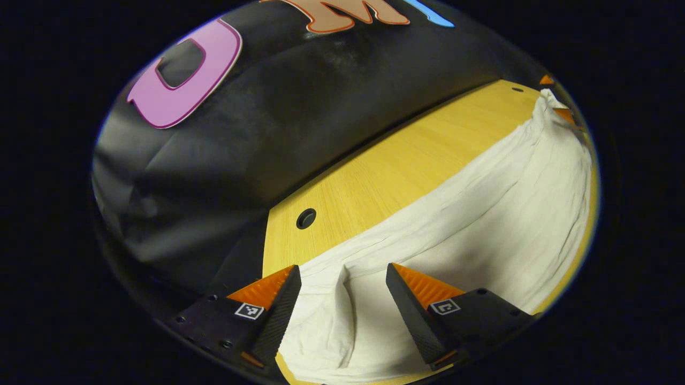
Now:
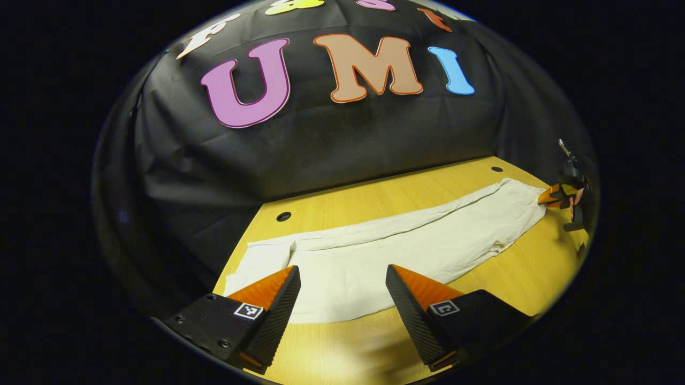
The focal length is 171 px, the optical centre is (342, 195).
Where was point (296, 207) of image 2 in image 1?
[317, 197]
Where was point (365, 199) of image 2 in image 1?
[417, 152]
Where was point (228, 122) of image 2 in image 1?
[165, 121]
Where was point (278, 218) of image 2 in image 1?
[299, 223]
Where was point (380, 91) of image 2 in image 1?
[367, 20]
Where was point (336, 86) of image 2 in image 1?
[310, 19]
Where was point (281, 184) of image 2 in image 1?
[281, 174]
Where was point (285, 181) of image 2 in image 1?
[285, 167]
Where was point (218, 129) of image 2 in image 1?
[157, 138]
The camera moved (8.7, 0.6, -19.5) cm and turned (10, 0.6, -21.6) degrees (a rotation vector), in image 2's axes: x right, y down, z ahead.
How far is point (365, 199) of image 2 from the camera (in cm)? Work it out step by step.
In image 1: (417, 152)
Lens distortion: too large to triangulate
Depth by eye ≈ 50.6 cm
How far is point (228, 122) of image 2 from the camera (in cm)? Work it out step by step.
In image 1: (165, 121)
Lens distortion: too large to triangulate
Depth by eye ≈ 38.3 cm
